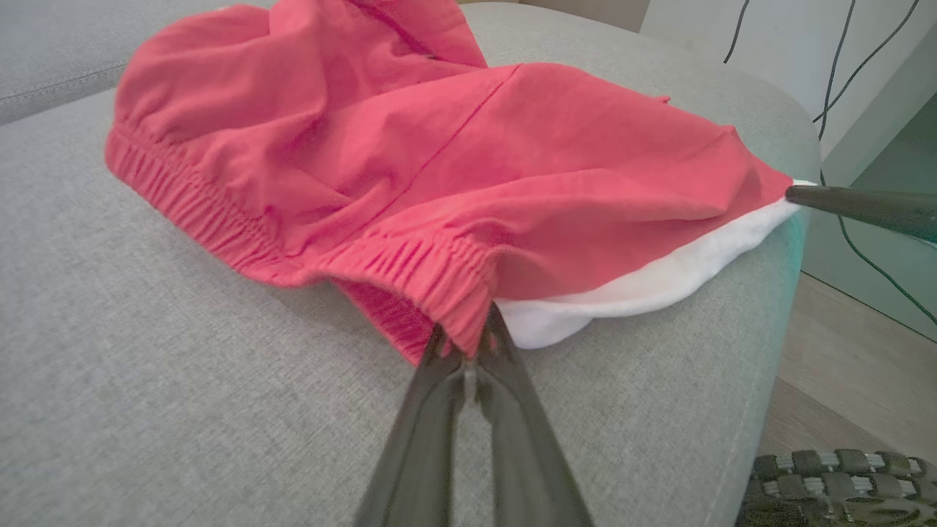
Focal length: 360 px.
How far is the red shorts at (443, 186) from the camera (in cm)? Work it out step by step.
True size ≈ 23.8 cm
Endpoints: (138, 48), (684, 296)
Size in pixels = √((684 - 138)² + (296 - 48)²) = 600 px
Depth = focal length × true size / size in pixels = 360 × 23.8 / 600 = 14.3 cm
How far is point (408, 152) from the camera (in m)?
0.148
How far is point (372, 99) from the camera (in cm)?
15.1
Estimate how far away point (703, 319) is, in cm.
17.3
